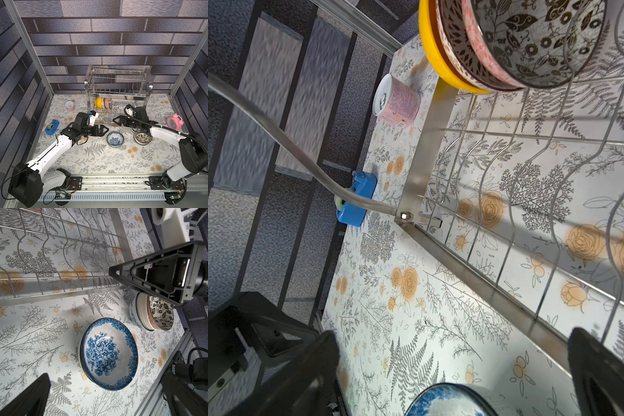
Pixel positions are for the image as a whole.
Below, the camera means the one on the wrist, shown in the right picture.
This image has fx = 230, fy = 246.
1. Range to the yellow bowl near (433, 58)? (Unit: centimetres)
I'd say 21.0 cm.
2. Find the real distance, not the image one, between the yellow bowl near (433, 58) and the spot at (244, 105). (Unit: centimetres)
15.7 cm
3. Between the spot at (346, 215) and the spot at (433, 307), which is at greater depth?
I'd go with the spot at (346, 215).
4. the spot at (244, 105) or the spot at (294, 229) nearer to camera
The nearer one is the spot at (244, 105).
5. Tell me how far into the scene the spot at (232, 117) sits, measured from the camera. (Unit: centimetres)
About 56.2 cm from the camera.
6. depth from camera for the spot at (280, 112)
(Unit: centimetres)
It's roughly 60.1 cm from the lens.
